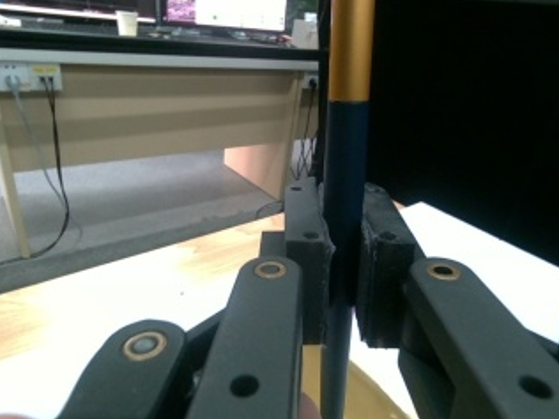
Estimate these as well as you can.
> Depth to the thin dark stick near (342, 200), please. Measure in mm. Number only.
88
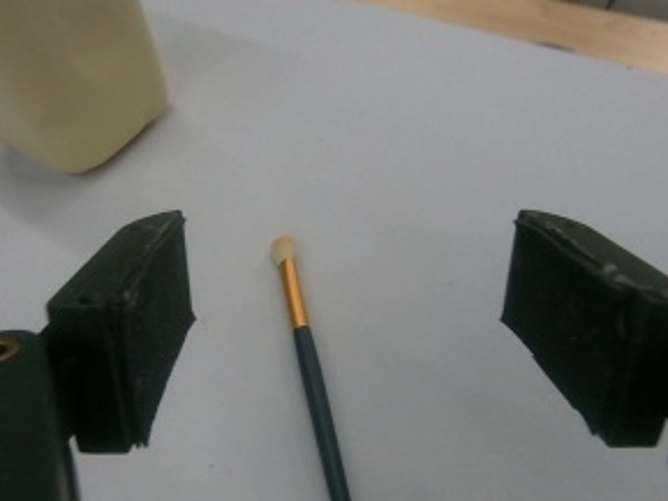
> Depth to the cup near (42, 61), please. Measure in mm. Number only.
212
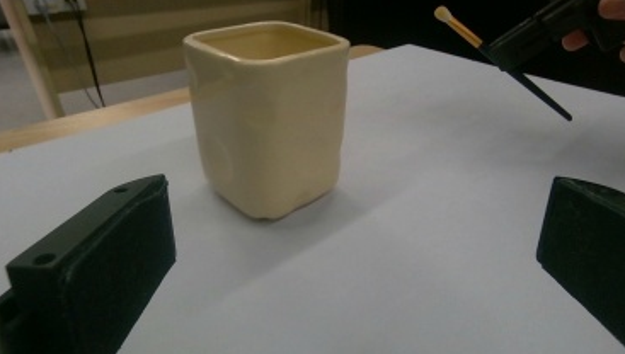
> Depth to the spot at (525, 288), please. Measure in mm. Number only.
213
